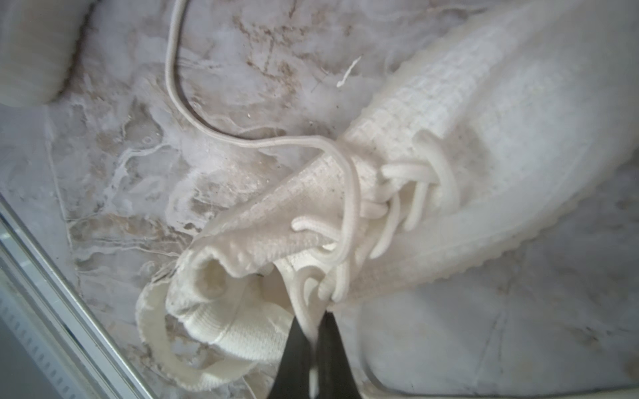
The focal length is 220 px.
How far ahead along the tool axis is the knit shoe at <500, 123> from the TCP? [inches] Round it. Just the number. 1
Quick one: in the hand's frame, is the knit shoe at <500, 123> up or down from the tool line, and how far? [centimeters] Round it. up 7
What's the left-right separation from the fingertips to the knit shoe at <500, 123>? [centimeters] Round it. right 7
